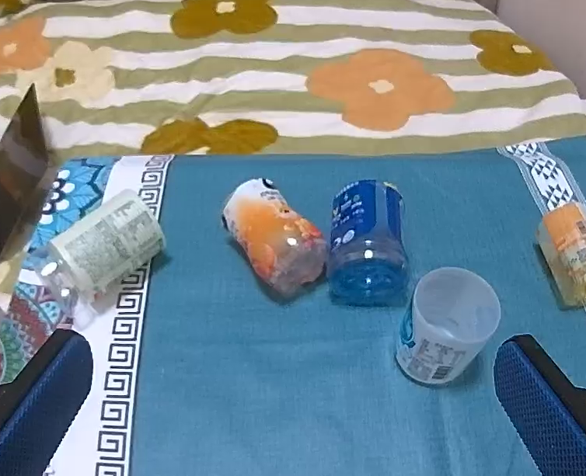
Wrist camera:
With the blue tablecloth near (x=269, y=422) as zero, what's the depth of point (x=296, y=29)? Round it.
28 inches

i need the depth for the blue-and-white label near (x=445, y=337)
Round it.
12 inches

How far from the camera would you say point (x=259, y=383) is? Round it.
14 inches

Give me the direct distance from the blue-and-white label near (x=445, y=337) to point (x=114, y=119). Round it.
30 inches

Give me the direct distance from the blue tablecloth near (x=269, y=422) to point (x=296, y=29). Round it.
37 inches

